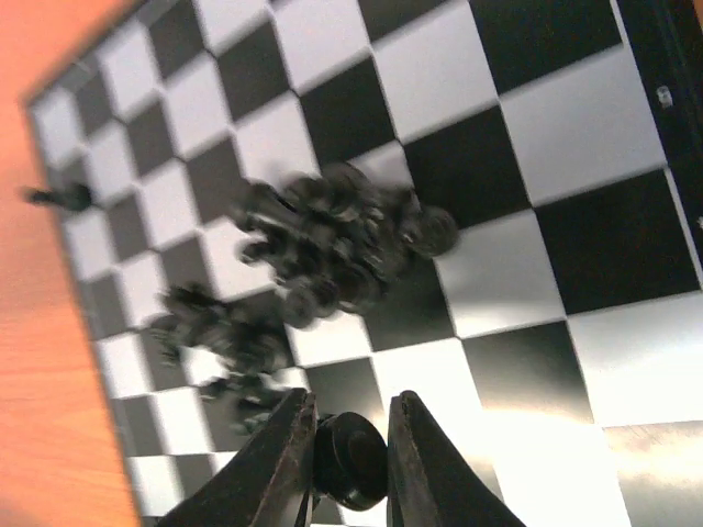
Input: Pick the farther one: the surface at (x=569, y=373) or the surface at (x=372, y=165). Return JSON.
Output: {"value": "surface at (x=372, y=165)"}
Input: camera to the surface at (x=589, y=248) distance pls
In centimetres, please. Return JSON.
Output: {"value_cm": 11.5}
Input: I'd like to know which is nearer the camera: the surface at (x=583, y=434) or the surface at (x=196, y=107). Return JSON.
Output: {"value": "surface at (x=583, y=434)"}
